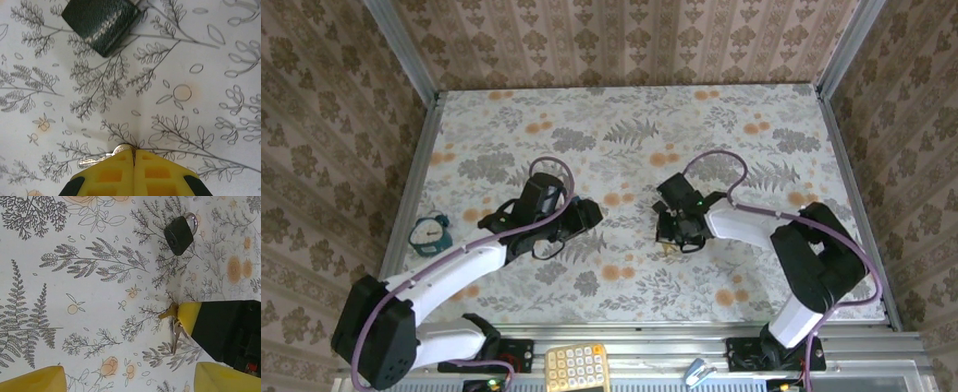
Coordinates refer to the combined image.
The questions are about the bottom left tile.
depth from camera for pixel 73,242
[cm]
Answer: 20.3 centimetres
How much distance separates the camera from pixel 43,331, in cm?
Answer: 19.2 centimetres
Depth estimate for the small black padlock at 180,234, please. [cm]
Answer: 26.8 centimetres
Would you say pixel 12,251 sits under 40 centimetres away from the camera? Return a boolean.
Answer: True
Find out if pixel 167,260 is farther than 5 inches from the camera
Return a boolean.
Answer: True
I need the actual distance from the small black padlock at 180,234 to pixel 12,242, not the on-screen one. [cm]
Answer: 16.5 centimetres
